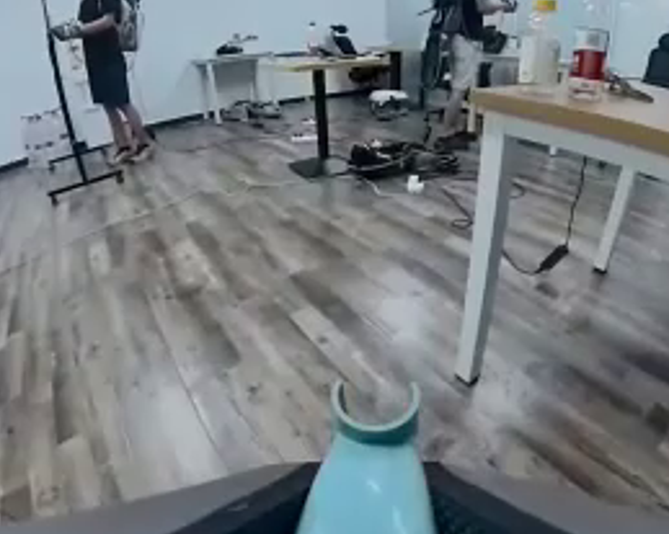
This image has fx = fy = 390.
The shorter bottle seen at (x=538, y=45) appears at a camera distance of 0.58m.
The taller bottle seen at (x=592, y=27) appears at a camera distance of 0.54m.
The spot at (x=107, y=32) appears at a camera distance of 2.59m.
